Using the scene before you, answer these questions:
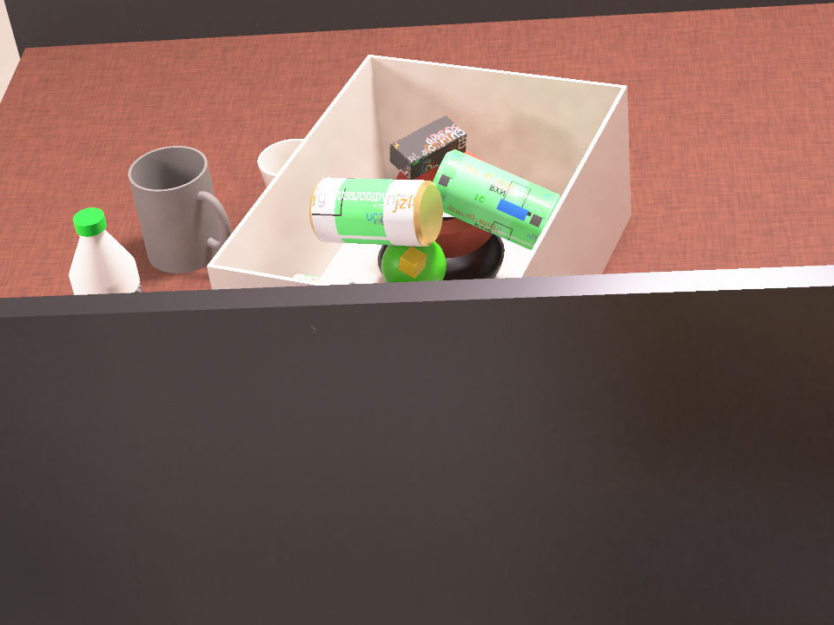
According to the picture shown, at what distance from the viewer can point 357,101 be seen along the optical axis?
78.07 inches

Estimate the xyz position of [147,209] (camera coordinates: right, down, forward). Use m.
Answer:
(-0.295, -0.113, 1.957)

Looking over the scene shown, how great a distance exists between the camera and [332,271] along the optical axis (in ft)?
6.473

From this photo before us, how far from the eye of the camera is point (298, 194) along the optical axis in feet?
6.163

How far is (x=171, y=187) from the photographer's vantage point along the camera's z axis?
2032 mm

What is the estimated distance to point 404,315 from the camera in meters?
1.097

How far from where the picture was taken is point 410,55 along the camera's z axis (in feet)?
7.624

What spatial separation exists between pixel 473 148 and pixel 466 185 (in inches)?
8.02

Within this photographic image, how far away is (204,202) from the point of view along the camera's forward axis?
1968mm

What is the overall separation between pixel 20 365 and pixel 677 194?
1.050 metres

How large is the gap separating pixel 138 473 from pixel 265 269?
0.653 m

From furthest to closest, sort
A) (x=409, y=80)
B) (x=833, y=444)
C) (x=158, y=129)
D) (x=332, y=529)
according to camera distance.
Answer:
(x=158, y=129) > (x=409, y=80) > (x=332, y=529) > (x=833, y=444)

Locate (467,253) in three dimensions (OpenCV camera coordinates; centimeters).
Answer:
(5.6, -6.4, 195.5)

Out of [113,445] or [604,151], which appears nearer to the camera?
[113,445]

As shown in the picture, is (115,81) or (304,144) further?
(115,81)

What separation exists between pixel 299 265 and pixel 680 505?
804 mm

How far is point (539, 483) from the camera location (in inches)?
46.48
